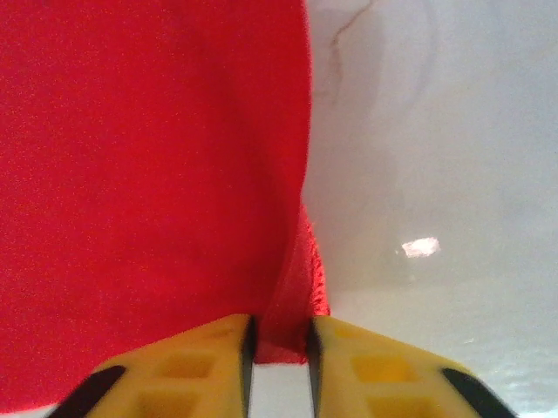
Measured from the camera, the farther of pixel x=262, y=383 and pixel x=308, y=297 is pixel x=262, y=383.
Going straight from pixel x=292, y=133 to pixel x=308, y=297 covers 43mm.
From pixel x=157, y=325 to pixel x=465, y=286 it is 93mm.
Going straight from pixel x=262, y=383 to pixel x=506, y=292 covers 85mm.
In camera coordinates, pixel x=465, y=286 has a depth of 99mm.
